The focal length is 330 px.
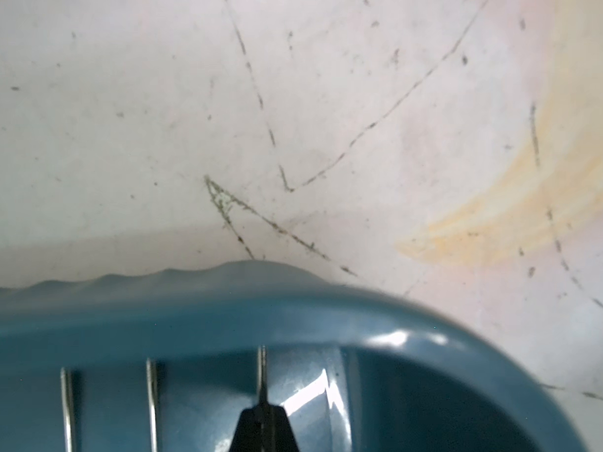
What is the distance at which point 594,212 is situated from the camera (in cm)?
12.1

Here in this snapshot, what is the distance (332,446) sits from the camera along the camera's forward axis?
0.11 meters

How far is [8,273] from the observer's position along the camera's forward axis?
84 millimetres

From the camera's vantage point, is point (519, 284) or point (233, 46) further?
point (519, 284)

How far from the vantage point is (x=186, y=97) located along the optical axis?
0.292 ft

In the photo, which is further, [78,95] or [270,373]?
[270,373]

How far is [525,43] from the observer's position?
10.8 cm

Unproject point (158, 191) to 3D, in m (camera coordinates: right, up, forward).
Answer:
(-0.041, 0.009, 0.090)

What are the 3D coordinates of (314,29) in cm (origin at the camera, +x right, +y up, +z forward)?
(0.3, 5.0, 9.4)

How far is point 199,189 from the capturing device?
9.3cm

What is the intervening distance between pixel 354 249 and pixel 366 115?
37 millimetres

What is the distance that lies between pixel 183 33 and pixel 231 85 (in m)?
0.02

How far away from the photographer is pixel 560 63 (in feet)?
0.36

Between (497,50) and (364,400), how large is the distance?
0.355 ft

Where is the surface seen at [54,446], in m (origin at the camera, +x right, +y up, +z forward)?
(-0.076, -0.064, 0.091)

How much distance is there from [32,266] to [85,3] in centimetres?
6.7

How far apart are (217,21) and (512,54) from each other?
0.09 m

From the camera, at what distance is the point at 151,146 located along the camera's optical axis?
0.290 feet

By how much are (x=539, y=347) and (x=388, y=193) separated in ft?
0.25

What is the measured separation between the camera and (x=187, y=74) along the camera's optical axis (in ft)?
0.29

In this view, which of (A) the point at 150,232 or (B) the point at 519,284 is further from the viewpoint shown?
(B) the point at 519,284
